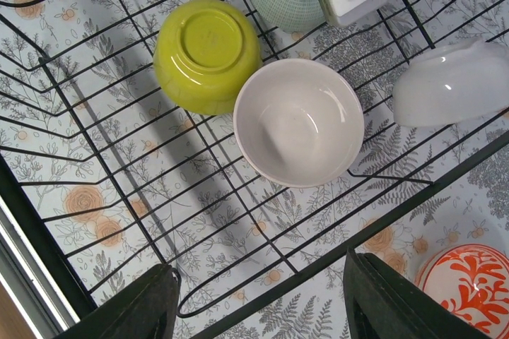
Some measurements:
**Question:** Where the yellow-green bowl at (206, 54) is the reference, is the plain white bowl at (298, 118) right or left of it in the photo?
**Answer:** right

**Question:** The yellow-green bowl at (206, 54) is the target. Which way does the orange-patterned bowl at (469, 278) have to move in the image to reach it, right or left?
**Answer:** left

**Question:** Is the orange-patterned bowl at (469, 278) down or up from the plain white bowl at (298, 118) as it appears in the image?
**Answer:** down

